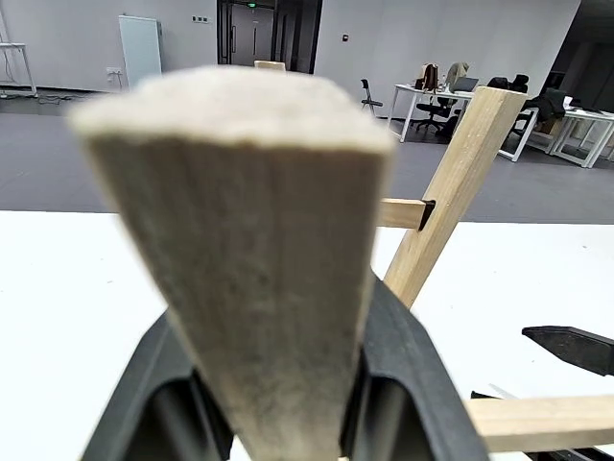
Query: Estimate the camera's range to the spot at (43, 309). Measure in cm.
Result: 28.0 centimetres
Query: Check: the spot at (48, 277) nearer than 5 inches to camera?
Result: no
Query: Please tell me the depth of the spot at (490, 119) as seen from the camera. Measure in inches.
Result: 6.0 inches
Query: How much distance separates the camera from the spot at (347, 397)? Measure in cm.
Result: 6.3 centimetres
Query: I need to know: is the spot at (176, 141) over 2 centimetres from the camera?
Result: yes
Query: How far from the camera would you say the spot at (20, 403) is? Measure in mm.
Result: 208 millimetres
